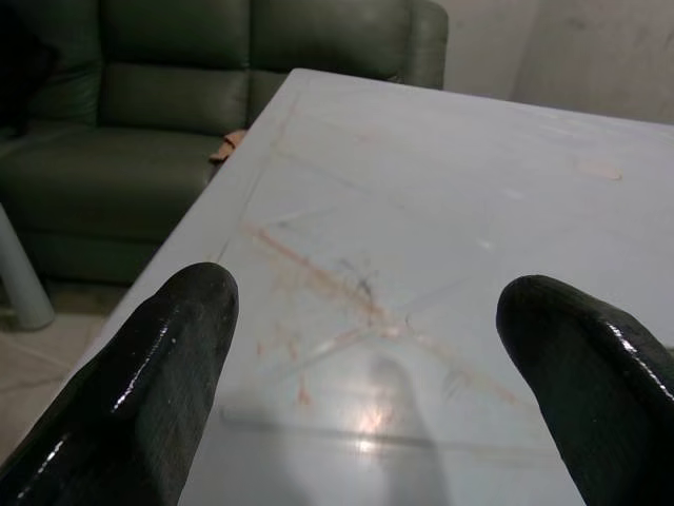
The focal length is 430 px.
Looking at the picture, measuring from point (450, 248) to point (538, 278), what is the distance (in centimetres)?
19.8

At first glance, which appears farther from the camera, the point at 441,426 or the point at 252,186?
the point at 252,186

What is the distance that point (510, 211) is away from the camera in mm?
358

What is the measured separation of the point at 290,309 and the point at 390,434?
0.08 metres

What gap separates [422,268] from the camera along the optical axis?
0.869 ft

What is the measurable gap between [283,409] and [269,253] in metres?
0.11

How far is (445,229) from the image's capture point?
0.31m

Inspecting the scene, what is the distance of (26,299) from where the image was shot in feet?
3.16

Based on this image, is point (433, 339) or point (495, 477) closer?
point (495, 477)

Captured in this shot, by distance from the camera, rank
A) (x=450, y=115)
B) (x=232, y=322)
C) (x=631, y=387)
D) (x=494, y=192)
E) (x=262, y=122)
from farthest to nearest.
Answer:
(x=450, y=115), (x=262, y=122), (x=494, y=192), (x=232, y=322), (x=631, y=387)

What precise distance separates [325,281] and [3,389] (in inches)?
37.77

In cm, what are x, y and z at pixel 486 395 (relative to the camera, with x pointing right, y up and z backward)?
(6.3, -6.1, -18.5)

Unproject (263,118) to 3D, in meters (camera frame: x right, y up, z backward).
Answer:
(-0.090, 0.158, -0.498)

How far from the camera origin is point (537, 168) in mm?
477

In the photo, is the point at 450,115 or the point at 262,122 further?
the point at 450,115

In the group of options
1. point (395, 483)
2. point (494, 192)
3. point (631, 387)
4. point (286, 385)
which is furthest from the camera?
point (494, 192)

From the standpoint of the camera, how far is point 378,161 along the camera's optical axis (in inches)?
16.57

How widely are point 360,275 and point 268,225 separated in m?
0.08

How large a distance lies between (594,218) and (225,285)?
0.37 m

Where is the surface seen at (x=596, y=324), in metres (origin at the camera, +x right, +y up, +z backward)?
(0.044, -0.012, -0.073)

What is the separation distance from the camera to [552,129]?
66.8cm

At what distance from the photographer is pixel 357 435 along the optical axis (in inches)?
6.37

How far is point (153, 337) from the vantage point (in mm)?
67
